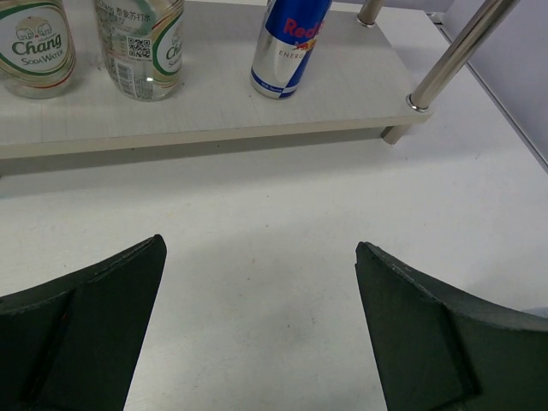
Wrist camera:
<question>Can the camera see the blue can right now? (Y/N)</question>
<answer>Y</answer>
